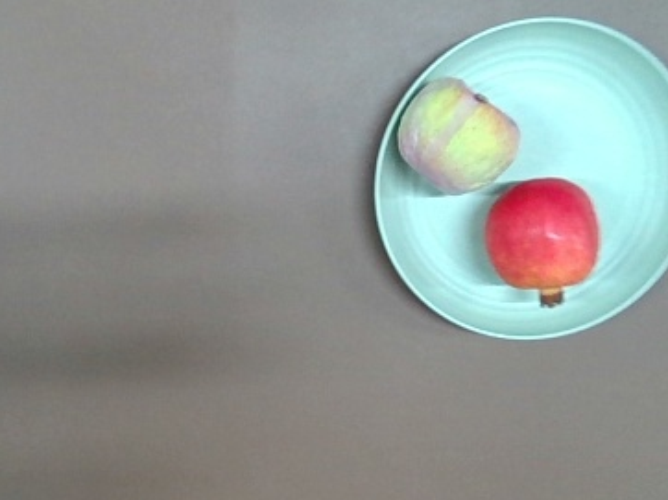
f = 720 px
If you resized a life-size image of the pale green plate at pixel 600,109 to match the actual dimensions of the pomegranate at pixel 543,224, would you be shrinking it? yes
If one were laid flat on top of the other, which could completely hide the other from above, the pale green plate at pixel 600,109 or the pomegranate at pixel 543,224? the pale green plate
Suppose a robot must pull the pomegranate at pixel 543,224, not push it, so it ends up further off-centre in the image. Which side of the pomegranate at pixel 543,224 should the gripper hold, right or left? right
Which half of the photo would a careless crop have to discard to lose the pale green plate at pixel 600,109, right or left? right
